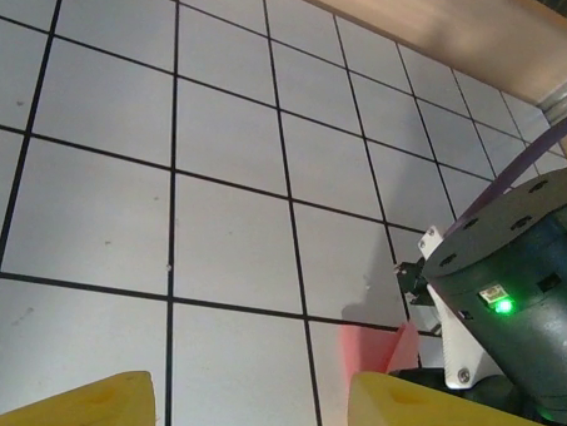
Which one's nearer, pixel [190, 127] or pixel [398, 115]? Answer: pixel [190, 127]
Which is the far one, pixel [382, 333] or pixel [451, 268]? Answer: pixel [382, 333]
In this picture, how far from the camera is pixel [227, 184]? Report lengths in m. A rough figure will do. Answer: 0.37
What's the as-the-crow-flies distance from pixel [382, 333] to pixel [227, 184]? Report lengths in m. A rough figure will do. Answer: 0.16
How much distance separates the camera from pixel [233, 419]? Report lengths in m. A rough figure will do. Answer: 0.28
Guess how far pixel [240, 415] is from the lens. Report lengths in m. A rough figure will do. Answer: 0.29
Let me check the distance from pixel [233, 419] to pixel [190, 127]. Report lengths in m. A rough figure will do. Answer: 0.22
